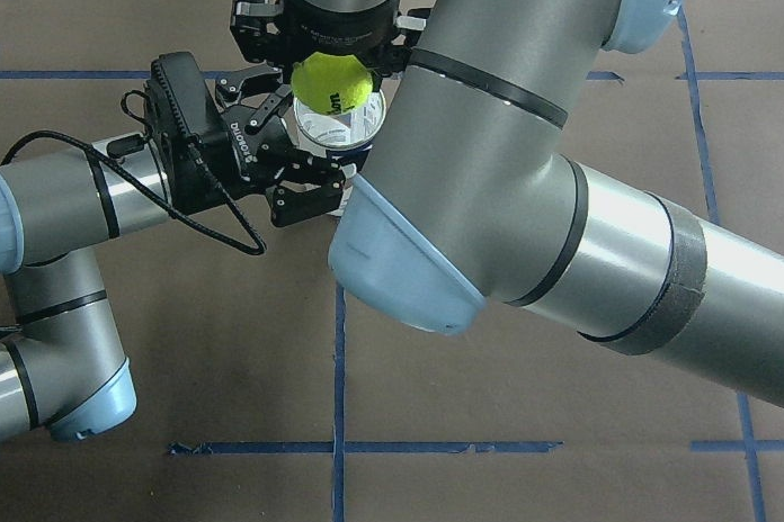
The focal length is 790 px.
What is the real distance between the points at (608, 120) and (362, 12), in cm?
51.3
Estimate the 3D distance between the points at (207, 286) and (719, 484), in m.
0.533
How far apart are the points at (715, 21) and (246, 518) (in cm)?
75.0
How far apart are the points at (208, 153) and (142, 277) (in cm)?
27.2
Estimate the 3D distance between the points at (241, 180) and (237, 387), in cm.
26.3
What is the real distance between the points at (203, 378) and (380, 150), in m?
0.512
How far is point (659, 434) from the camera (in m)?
0.764
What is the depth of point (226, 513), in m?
0.736
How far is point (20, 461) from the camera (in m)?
0.749
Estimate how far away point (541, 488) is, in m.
0.744
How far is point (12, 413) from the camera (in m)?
0.611
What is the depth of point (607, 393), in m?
0.776
